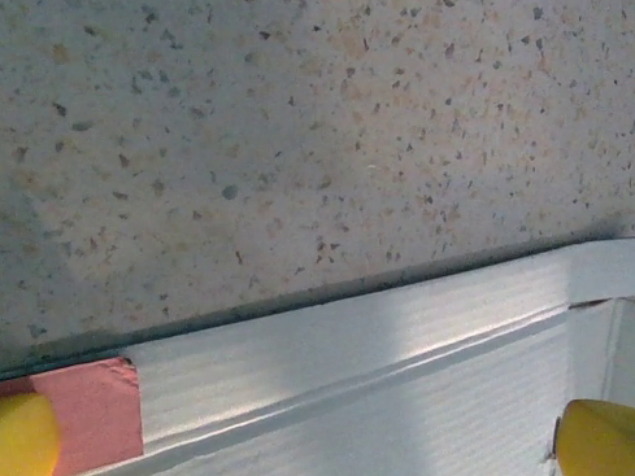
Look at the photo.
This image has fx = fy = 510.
Operator: Give an estimate of the distance between pixel 604,416 and pixel 34,173. (in m)
Robot: 0.103 meters
Operator: ok so pixel 443,350 and pixel 236,88, which one is further away from the camera in this shot
Robot: Pixel 443,350, by depth.
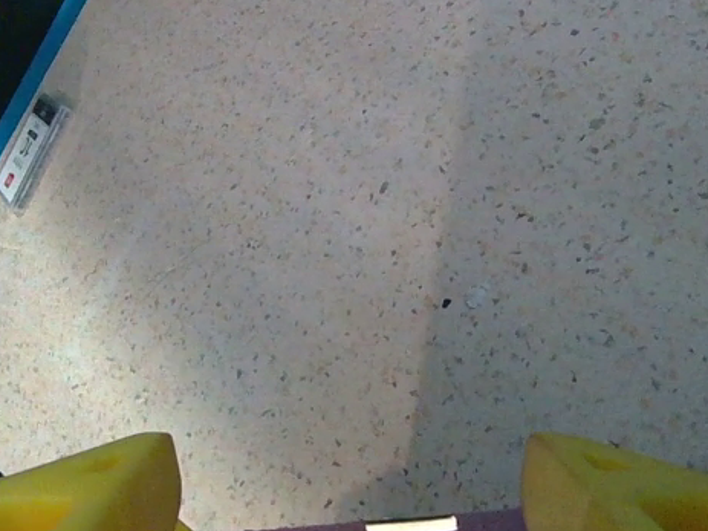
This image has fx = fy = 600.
Operator: Give an estimate of the distance between pixel 537,452 and pixel 661,328. (in m)
Robot: 0.106 meters
Operator: ok so pixel 661,328 and pixel 537,452, which one is further away from the camera in this shot
Robot: Pixel 661,328, by depth.
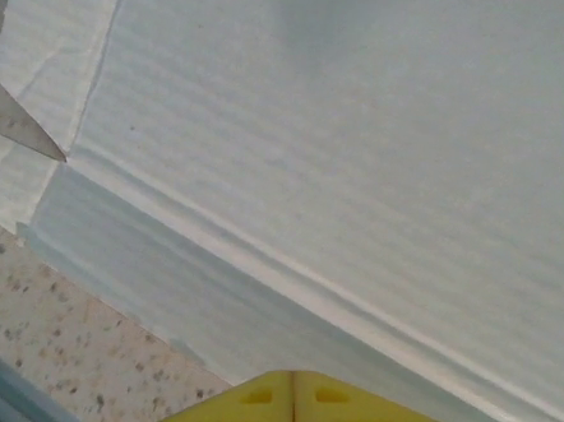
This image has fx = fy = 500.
Operator: Give an estimate of the distance between pixel 562,245 and pixel 58,330. (in m)
Robot: 0.142 meters
Operator: ok so pixel 21,0 and pixel 512,209, which one is further away from the camera in this shot
Robot: Pixel 21,0, by depth.
